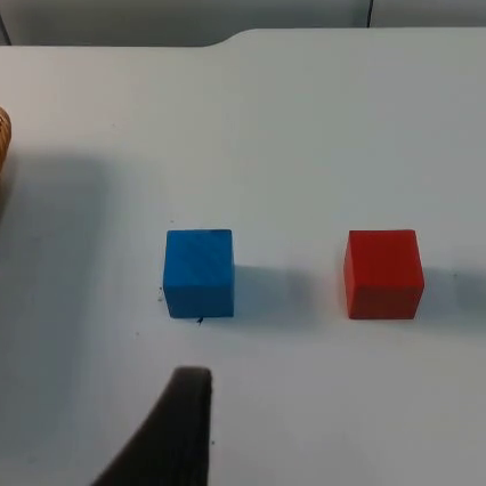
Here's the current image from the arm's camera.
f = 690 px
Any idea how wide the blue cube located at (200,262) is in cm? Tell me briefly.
roughly 5.0 cm
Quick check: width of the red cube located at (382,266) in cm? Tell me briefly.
About 5.4 cm across.
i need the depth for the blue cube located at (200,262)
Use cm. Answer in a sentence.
I'd estimate 49.9 cm.
